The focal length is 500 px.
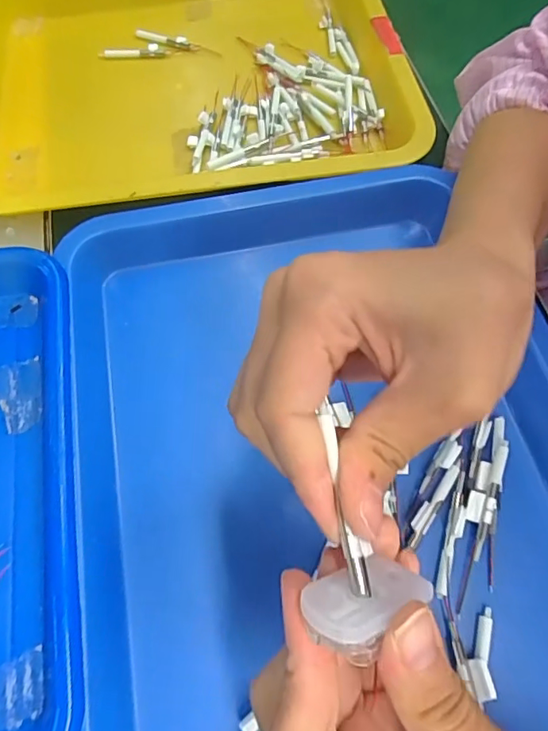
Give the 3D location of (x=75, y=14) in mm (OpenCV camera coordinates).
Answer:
(-174, -307, 397)

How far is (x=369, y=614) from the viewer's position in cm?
13.9

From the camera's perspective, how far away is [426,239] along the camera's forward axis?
33.4cm

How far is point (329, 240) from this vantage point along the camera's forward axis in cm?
33.1

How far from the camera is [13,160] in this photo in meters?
0.34

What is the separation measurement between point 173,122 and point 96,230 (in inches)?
5.03

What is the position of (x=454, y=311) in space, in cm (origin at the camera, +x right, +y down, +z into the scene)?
(5.1, -1.6, 14.5)

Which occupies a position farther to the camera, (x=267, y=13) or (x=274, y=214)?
(x=267, y=13)

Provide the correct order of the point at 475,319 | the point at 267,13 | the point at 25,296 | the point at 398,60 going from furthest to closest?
1. the point at 267,13
2. the point at 398,60
3. the point at 25,296
4. the point at 475,319

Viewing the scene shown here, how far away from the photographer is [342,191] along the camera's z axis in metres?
0.31

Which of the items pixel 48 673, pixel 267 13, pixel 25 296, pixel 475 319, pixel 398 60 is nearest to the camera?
pixel 475 319

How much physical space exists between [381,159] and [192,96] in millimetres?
161

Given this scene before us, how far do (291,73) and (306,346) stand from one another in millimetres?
321

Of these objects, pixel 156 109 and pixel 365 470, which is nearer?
pixel 365 470

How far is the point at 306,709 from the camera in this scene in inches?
5.40

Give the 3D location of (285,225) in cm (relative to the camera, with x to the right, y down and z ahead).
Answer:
(0.7, -9.1, 31.7)

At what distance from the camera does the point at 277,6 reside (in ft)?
1.42

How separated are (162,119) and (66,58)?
12.2cm

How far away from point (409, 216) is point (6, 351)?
26.1 centimetres

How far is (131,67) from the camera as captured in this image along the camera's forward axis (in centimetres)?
38.1

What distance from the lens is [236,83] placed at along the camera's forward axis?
0.38m

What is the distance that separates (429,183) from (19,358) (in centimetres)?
27.0

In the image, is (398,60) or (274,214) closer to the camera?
(274,214)
